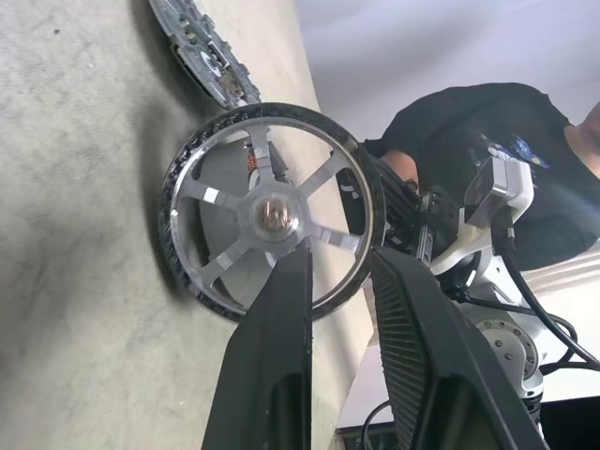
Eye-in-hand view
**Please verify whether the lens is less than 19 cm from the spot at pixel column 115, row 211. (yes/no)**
Yes

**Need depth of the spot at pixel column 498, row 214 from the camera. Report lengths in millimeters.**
About 224 mm

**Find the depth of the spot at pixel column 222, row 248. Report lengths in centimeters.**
About 15.4 cm

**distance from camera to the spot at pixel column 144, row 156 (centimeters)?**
About 14.2 cm

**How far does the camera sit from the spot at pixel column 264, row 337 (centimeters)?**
About 6.3 cm

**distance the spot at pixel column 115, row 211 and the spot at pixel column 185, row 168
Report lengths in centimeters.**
About 3.0 cm

